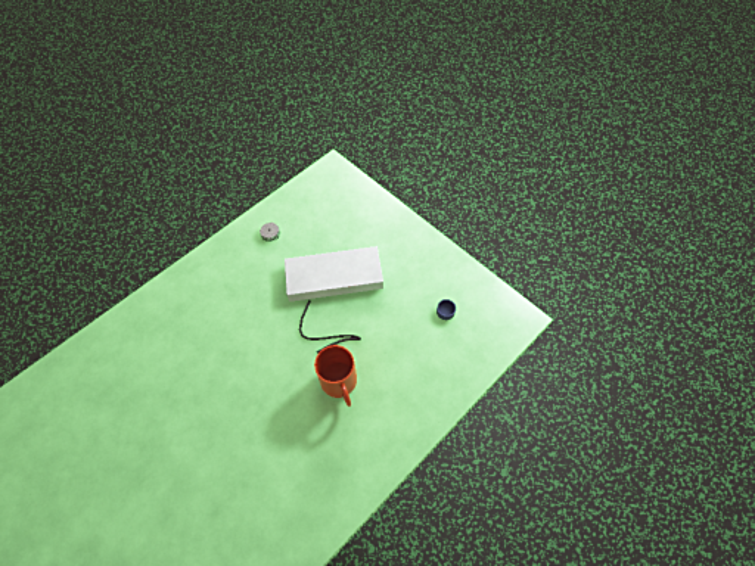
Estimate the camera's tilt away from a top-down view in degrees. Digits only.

29

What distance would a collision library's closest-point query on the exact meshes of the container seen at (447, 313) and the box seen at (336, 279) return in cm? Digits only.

13

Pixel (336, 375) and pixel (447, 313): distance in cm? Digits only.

28

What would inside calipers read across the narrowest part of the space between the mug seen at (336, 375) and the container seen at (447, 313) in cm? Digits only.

22

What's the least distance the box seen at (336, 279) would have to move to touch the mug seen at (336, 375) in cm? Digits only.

16

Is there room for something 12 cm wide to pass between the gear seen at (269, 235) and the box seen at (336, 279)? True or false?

False

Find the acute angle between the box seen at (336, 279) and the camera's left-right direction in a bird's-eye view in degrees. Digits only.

9

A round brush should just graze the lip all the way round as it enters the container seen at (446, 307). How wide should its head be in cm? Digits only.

4

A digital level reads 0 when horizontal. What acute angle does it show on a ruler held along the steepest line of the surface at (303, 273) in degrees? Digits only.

0

